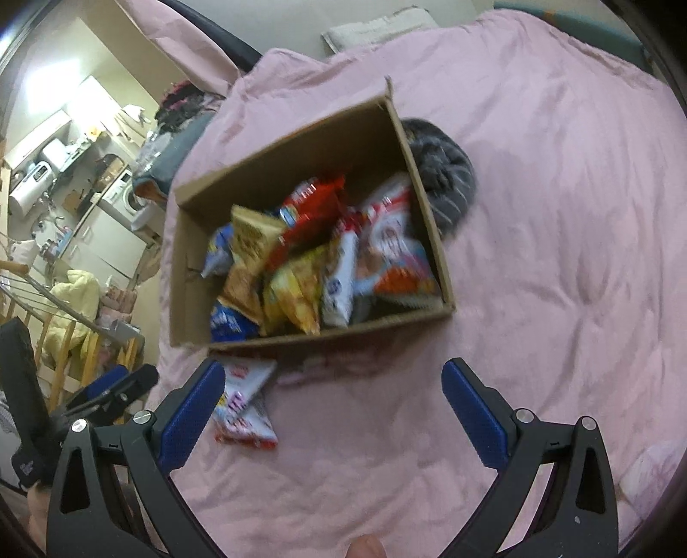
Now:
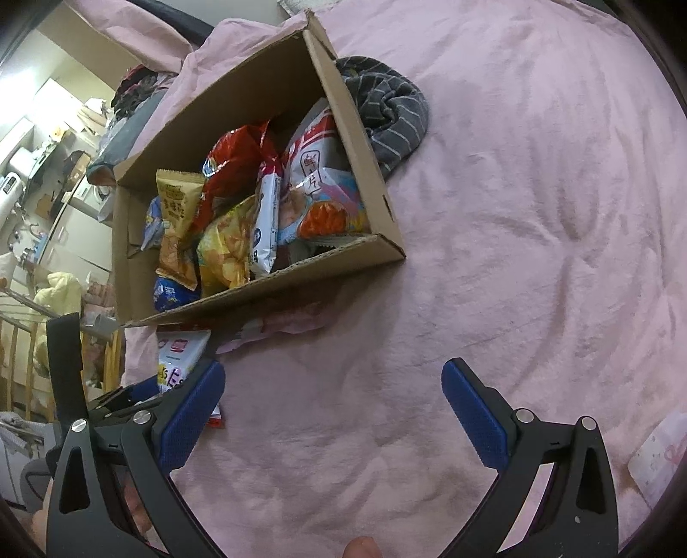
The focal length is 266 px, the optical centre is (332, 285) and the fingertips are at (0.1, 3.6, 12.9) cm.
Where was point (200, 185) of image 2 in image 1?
[279, 230]
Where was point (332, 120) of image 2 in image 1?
[414, 197]
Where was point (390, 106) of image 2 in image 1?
[445, 175]
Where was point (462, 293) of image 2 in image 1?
[497, 345]
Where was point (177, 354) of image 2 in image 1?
[238, 380]
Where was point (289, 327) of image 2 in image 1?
[351, 366]
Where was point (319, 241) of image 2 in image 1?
[390, 298]
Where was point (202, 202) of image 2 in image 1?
[280, 246]
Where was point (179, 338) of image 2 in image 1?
[238, 364]
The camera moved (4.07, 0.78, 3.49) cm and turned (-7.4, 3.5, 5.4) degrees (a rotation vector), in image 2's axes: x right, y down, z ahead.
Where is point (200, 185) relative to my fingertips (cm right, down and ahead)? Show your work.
In image 1: (279, 230)
Lens distortion: too large to triangulate
Depth by eye ≈ 18.3 cm
Right of the camera ≈ -10.6 cm
Down from the camera ≈ -8.1 cm
Offset = (right, down, depth) - fingertips = (-10.6, -8.1, 18.3) - (0.1, 3.6, 12.9) = (-10.7, -11.7, 5.4) cm
Would the fingertips close on that exact spot? no
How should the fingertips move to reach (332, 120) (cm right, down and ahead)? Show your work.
In image 1: (414, 197)
Lens distortion: too large to triangulate
Depth by eye ≈ 15.1 cm
Right of the camera ≈ 0.0 cm
Down from the camera ≈ -10.9 cm
Offset = (right, down, depth) - fingertips = (0.0, -10.9, 15.1) - (0.1, 3.6, 12.9) = (-0.1, -14.5, 2.2) cm
Would the fingertips close on that exact spot? no
